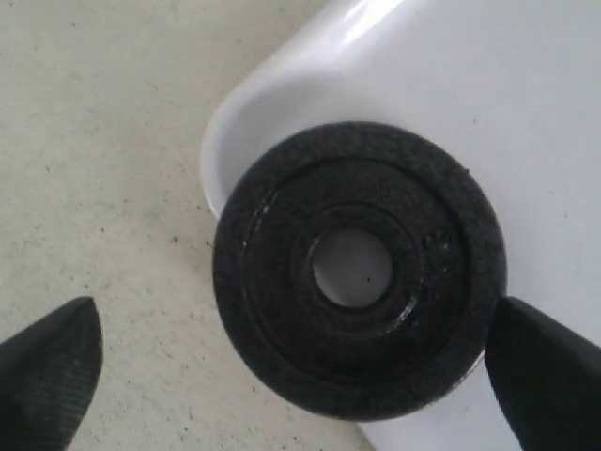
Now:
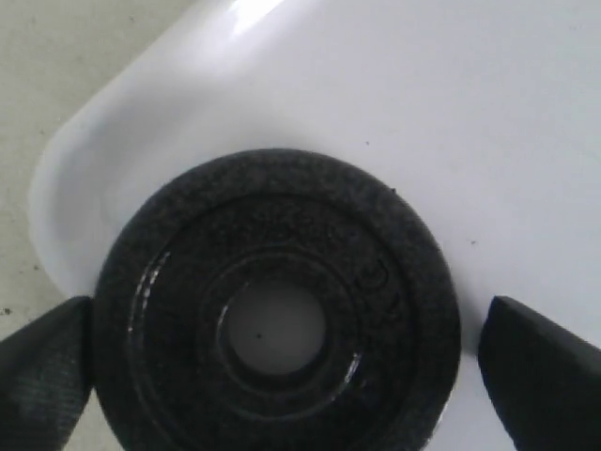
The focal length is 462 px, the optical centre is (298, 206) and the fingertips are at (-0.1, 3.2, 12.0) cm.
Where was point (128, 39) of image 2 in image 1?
[278, 27]
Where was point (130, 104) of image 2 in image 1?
[273, 84]
